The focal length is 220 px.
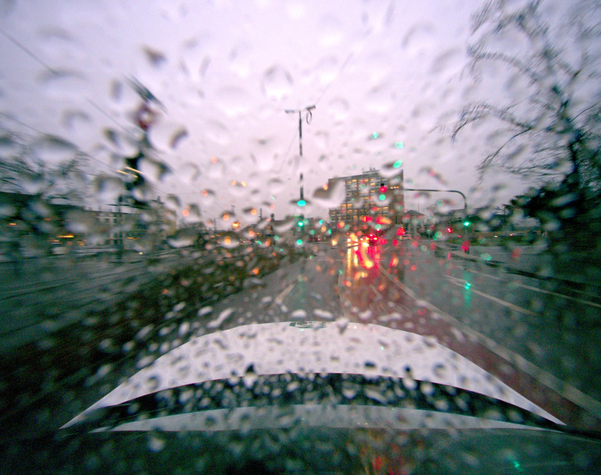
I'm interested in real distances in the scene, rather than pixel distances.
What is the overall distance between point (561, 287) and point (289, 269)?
933 cm

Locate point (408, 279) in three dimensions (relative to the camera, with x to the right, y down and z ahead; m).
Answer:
(3.70, 1.53, 8.01)

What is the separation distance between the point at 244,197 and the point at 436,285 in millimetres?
20520

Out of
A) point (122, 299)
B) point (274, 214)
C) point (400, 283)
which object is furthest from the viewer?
point (274, 214)

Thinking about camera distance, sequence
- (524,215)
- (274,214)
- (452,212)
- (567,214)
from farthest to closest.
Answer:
(452,212)
(274,214)
(524,215)
(567,214)

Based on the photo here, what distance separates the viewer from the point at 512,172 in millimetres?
16605

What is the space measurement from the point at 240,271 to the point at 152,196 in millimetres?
4175

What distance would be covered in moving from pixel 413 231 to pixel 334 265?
35.3 meters

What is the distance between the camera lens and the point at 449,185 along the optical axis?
50.3 meters

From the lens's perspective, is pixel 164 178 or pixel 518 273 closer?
pixel 164 178

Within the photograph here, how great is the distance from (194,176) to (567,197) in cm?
2164

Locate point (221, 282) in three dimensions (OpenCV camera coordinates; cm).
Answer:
(-235, 128, 632)

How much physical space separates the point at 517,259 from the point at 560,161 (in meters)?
7.01

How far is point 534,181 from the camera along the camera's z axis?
14190mm

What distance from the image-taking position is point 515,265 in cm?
1078

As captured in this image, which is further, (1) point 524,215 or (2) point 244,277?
(1) point 524,215

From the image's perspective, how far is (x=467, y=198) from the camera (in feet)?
61.4

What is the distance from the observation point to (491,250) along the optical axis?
1988 cm

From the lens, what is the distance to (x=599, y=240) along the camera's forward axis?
10.4 metres

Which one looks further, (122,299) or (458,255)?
(458,255)

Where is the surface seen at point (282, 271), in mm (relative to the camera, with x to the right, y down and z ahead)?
(-1018, 1551, 10097)

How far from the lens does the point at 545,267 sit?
9772mm

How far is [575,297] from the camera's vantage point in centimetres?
564
